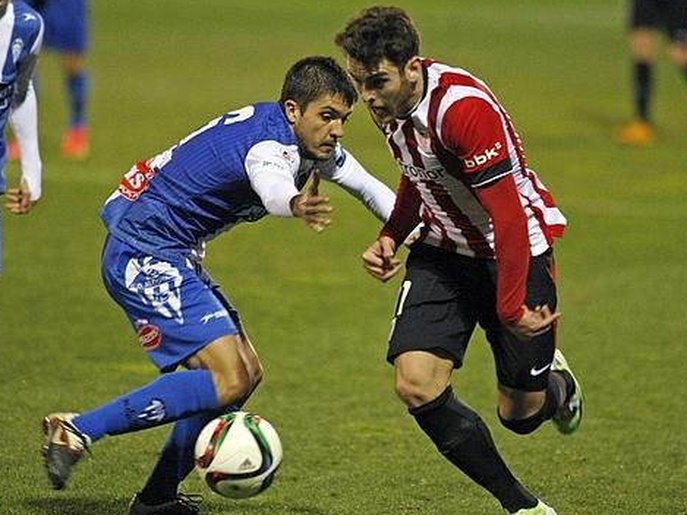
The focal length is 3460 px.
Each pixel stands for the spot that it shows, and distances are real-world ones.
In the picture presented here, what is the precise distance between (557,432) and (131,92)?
23.6m

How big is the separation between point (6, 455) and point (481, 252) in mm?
2851

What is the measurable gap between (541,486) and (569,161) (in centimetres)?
1843

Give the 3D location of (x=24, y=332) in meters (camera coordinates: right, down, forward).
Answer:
(-1.83, 0.43, 19.83)

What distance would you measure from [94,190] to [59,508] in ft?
50.8

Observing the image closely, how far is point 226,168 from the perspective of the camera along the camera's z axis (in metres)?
12.4

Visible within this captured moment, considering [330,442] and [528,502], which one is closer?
[528,502]

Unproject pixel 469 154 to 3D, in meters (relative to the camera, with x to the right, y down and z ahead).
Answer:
(0.44, -0.36, 11.96)

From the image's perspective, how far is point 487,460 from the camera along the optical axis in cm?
1239

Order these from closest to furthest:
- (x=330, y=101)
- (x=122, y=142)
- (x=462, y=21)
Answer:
(x=330, y=101) → (x=122, y=142) → (x=462, y=21)

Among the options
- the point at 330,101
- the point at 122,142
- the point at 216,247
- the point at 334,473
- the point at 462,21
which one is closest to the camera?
the point at 330,101

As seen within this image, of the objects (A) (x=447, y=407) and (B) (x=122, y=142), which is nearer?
(A) (x=447, y=407)

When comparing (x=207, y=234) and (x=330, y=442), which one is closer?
(x=207, y=234)

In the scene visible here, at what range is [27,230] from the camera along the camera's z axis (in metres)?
25.8

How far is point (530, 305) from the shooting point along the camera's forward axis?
1275cm

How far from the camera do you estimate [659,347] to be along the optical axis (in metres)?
19.9

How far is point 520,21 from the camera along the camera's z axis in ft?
182

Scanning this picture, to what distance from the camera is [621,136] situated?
3553 cm

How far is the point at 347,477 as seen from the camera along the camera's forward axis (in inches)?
577

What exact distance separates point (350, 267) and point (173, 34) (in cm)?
2581

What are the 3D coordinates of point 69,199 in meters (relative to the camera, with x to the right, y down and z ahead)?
(-2.23, -0.47, 28.10)

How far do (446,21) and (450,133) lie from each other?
138 feet

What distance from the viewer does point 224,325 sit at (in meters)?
12.4
